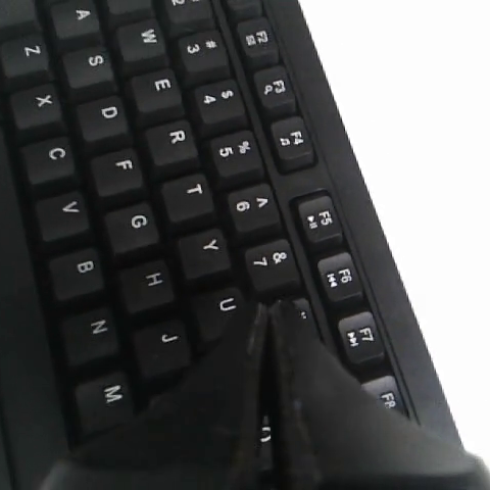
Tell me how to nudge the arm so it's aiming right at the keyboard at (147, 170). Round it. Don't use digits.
Left by four centimetres, up by three centimetres
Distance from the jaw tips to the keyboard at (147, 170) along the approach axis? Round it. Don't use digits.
Six centimetres
